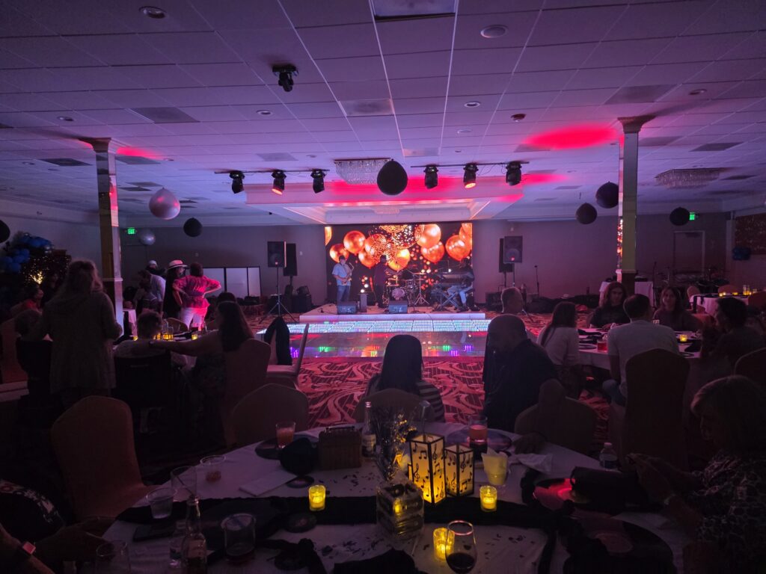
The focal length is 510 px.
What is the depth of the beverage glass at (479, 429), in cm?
231.0
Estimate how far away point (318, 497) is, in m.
1.71
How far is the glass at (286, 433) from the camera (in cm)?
228.2
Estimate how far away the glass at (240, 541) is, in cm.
144.4
